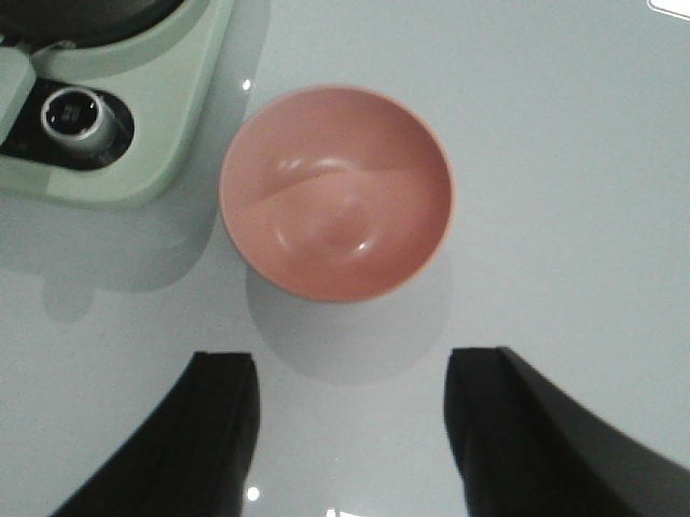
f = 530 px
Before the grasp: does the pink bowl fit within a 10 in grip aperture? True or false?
true
